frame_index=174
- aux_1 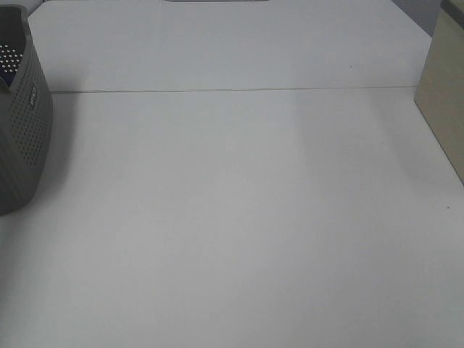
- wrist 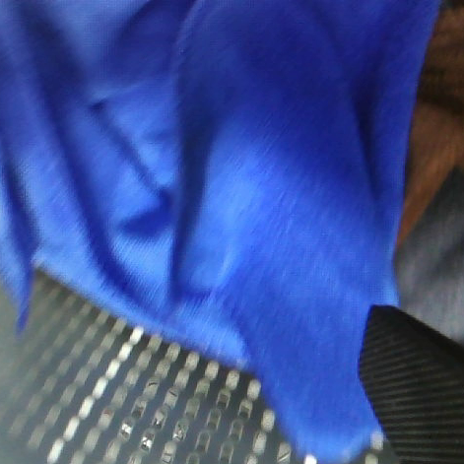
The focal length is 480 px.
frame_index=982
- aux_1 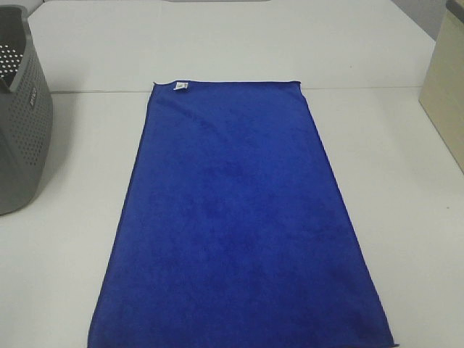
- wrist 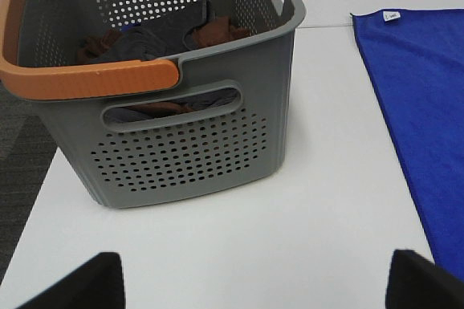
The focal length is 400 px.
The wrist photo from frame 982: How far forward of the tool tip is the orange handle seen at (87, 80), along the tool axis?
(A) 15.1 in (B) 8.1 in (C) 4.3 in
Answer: (B)
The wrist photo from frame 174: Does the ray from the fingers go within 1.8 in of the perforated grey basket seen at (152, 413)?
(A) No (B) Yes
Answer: (A)
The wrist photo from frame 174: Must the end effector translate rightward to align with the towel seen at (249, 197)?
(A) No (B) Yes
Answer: (B)
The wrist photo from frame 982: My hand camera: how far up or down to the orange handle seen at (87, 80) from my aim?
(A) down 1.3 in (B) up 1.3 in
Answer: (B)
